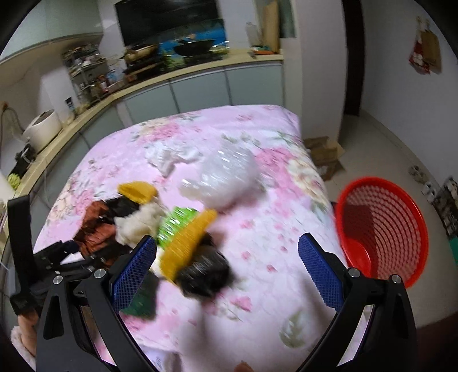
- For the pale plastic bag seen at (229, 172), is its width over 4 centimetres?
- yes
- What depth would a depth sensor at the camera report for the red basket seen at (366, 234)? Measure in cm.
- Measured from the camera, the red basket seen at (366, 234) is 30.1 centimetres away.
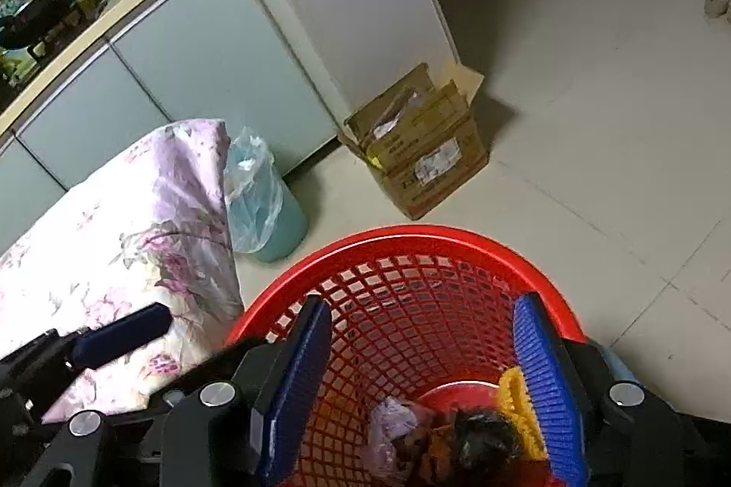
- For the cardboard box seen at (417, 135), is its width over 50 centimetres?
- no
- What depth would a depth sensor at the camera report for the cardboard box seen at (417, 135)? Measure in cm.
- Measured from the camera, the cardboard box seen at (417, 135) is 103.9 centimetres away.
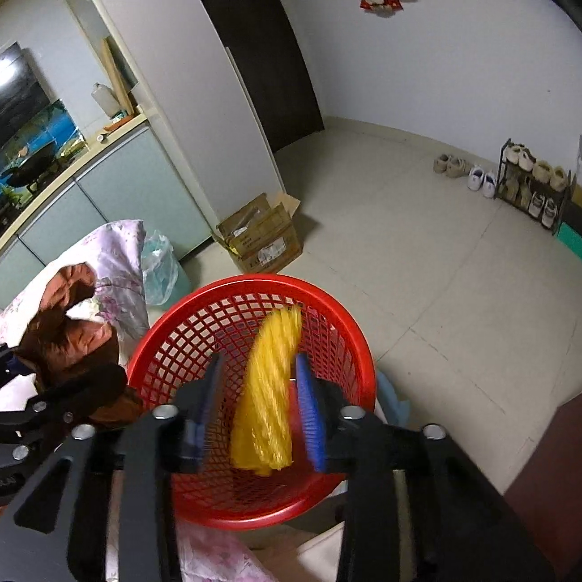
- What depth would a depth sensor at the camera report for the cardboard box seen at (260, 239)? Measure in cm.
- Measured from the camera, the cardboard box seen at (260, 239) is 101.9 centimetres away.
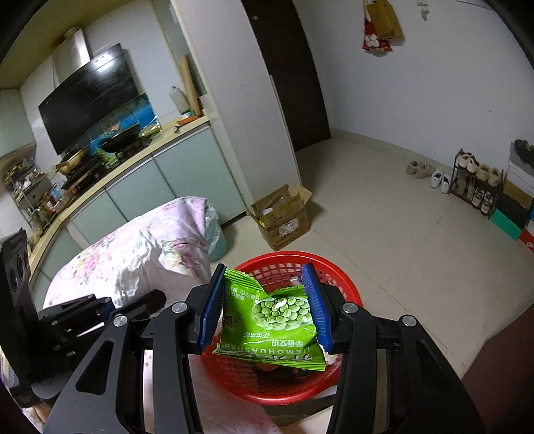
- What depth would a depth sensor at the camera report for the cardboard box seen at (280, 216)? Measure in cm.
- Measured from the camera, the cardboard box seen at (280, 216) is 107.5 centimetres away.
